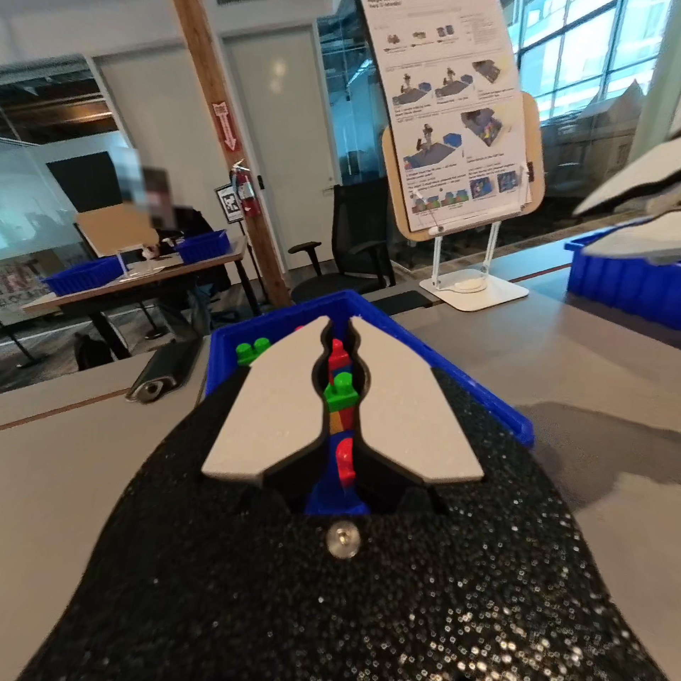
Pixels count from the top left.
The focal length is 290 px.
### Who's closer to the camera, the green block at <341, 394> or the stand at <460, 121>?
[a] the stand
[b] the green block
[b]

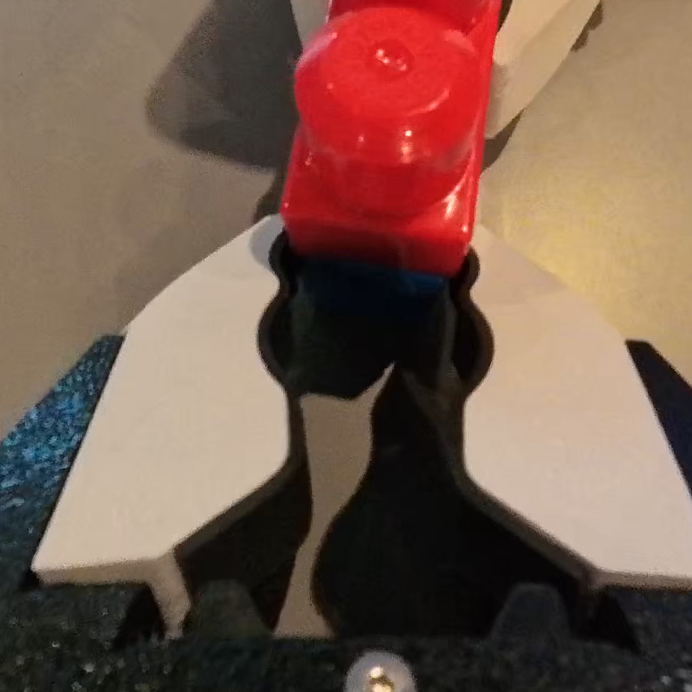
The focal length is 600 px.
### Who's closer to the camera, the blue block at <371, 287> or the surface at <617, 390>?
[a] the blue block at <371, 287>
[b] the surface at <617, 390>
[b]

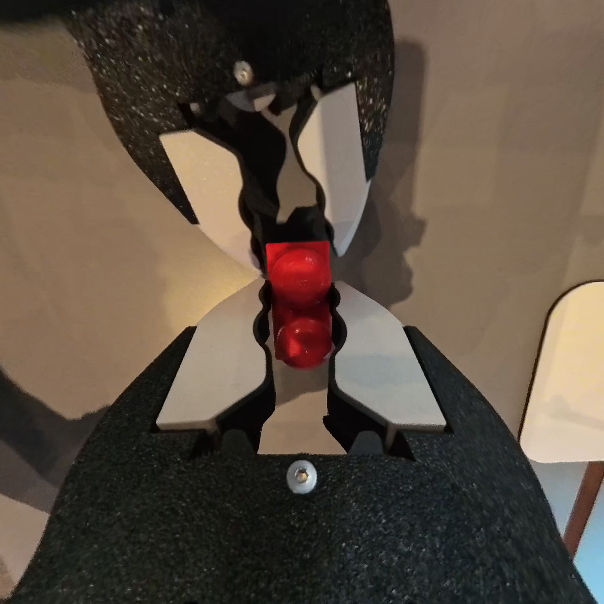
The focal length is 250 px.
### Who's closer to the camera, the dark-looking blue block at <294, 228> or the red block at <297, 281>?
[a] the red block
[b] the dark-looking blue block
[a]

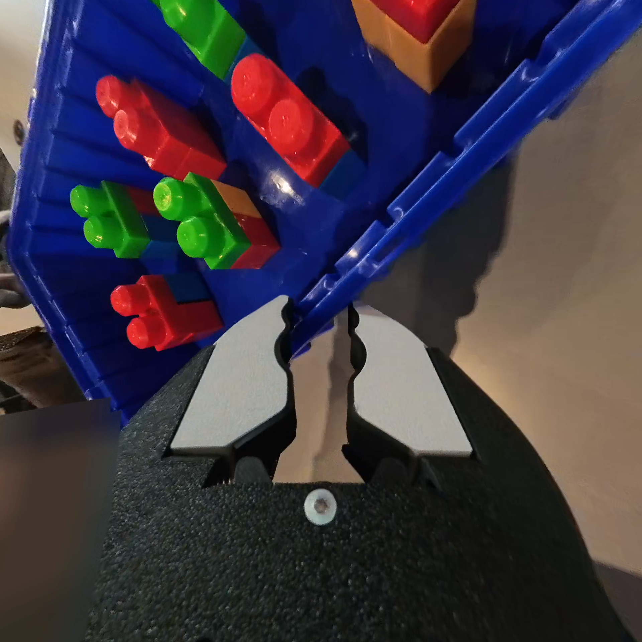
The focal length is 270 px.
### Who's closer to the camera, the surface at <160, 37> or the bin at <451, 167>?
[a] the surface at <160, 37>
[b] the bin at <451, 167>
[b]

